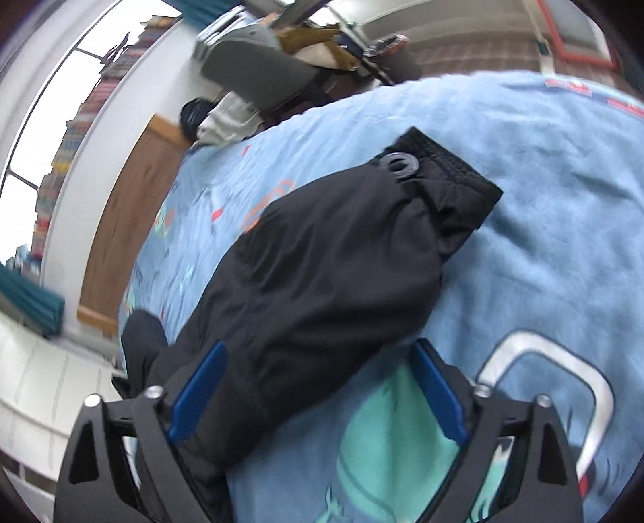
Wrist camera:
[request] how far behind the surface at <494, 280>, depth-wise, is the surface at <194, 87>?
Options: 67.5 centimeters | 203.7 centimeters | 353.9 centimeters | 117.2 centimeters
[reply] 117.2 centimeters
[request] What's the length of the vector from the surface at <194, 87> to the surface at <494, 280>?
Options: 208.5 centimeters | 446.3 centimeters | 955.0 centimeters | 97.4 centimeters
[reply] 208.5 centimeters
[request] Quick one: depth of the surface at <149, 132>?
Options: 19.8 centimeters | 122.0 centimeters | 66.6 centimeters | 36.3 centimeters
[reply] 122.0 centimeters
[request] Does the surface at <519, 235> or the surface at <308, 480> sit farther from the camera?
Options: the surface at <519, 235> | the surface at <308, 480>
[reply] the surface at <308, 480>
